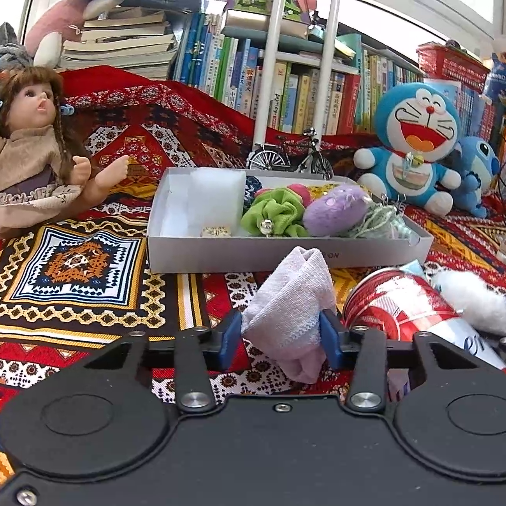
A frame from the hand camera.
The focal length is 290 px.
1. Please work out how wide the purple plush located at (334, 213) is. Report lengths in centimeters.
About 3.9 centimeters across.
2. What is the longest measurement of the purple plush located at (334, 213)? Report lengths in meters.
Around 0.066 meters, longest side.
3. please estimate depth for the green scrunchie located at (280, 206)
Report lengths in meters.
Roughly 0.276 meters.
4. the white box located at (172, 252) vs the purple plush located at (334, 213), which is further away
The farther one is the purple plush.
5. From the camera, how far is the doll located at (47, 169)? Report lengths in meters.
0.235 meters.
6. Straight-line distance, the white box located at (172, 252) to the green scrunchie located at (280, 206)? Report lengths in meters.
Close to 0.111 meters.
